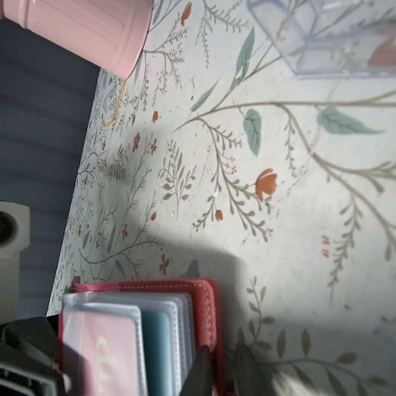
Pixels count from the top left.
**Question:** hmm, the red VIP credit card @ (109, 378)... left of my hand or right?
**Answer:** left

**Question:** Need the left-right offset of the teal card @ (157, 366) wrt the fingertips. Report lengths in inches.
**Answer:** left: 1.1

